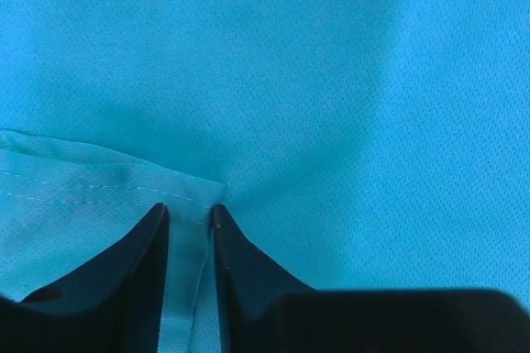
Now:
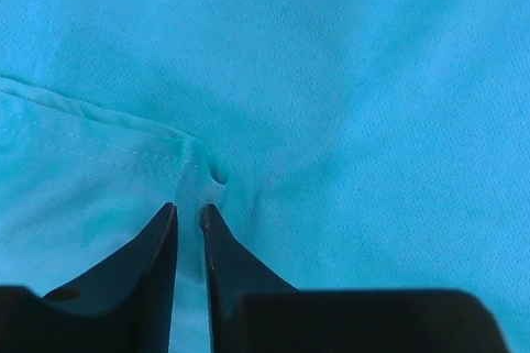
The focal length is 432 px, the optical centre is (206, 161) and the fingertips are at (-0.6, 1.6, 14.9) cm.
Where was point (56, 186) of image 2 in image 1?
out of view
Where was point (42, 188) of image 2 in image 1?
out of view
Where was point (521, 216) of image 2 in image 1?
[517, 221]
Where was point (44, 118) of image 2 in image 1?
out of view
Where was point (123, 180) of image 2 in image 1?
[60, 216]
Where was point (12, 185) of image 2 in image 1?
out of view
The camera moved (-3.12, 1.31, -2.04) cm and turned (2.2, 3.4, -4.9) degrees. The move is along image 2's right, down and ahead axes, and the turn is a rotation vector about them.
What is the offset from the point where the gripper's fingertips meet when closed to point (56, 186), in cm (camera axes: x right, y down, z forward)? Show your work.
In image 1: out of view, so can't triangulate
Depth ≈ 16.4 cm
Right of the camera = (x − centre x) × depth / focal length = (56 − 206) × 16.4 / 432 = -5.7 cm
Down from the camera = (y − centre y) × depth / focal length = (186 − 161) × 16.4 / 432 = 0.9 cm
Offset = (right, down, depth) − fingertips = (-5.7, 0.9, 16.4) − (-0.6, 1.6, 14.9) = (-5.1, -0.7, 1.5) cm
Between the fingers? no
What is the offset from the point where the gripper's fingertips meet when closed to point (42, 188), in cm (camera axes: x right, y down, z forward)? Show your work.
In image 1: out of view, so can't triangulate
Depth ≈ 16.4 cm
Right of the camera = (x − centre x) × depth / focal length = (42 − 206) × 16.4 / 432 = -6.2 cm
Down from the camera = (y − centre y) × depth / focal length = (188 − 161) × 16.4 / 432 = 1.0 cm
Offset = (right, down, depth) − fingertips = (-6.2, 1.0, 16.4) − (-0.6, 1.6, 14.9) = (-5.6, -0.6, 1.5) cm
Between the fingers? no
